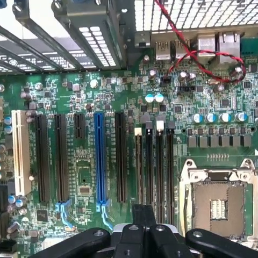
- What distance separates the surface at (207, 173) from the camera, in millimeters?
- 211mm from the camera.
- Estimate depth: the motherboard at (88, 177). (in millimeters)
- Close to 220mm.
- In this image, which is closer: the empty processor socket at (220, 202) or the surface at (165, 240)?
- That would be the surface at (165, 240).
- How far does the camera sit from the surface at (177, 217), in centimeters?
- Its depth is about 21.4cm.
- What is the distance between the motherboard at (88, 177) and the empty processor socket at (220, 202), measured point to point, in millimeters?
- roughly 137mm
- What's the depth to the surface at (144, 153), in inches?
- Around 8.4in.
